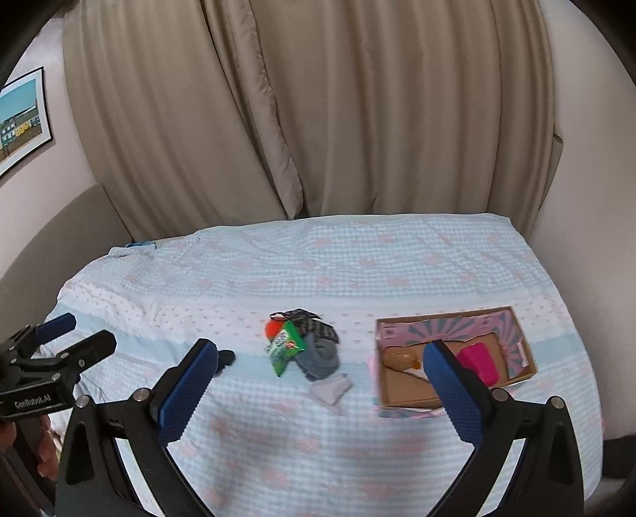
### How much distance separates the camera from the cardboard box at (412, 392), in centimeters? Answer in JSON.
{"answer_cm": 41.0}

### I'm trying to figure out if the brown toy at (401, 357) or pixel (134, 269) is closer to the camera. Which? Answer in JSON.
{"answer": "brown toy at (401, 357)"}

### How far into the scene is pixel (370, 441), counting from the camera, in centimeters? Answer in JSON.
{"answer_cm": 36.0}

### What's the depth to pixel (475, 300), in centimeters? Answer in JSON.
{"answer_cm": 53.6}

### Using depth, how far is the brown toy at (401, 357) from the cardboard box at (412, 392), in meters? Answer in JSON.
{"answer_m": 0.080}

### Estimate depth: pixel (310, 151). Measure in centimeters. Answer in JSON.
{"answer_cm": 83.4}

